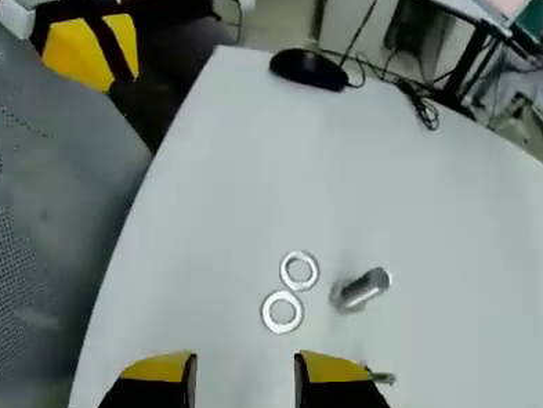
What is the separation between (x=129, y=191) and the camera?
276 millimetres

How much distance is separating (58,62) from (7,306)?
7.15 inches

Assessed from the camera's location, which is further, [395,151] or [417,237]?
[395,151]

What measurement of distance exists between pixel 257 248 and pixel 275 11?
99.13 inches

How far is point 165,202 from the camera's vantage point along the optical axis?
0.270 meters

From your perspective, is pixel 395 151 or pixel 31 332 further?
pixel 395 151

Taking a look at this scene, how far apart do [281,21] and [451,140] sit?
7.018ft

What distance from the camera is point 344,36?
1781 mm

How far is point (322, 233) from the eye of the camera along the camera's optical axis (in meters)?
0.276

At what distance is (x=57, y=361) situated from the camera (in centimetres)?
18.9

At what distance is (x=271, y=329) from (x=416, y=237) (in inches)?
7.23

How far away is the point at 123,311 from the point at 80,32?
21.4cm

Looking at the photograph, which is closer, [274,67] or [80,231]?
[80,231]

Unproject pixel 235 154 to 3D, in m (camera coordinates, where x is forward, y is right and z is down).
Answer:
(0.310, -0.038, -0.054)

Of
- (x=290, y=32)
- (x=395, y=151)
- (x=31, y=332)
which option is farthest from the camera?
(x=290, y=32)

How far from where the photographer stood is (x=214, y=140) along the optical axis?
316 millimetres

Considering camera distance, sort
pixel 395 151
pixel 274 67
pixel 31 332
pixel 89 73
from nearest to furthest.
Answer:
pixel 89 73, pixel 31 332, pixel 395 151, pixel 274 67

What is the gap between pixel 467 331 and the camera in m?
0.244

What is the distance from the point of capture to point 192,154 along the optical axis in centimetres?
30.3

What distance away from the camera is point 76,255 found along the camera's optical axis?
8.64 inches

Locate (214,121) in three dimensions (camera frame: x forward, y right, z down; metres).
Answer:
(0.332, -0.064, -0.098)

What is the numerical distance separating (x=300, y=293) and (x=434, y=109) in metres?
0.380

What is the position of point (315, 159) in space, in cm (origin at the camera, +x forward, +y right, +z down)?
(32.0, 4.9, -4.9)
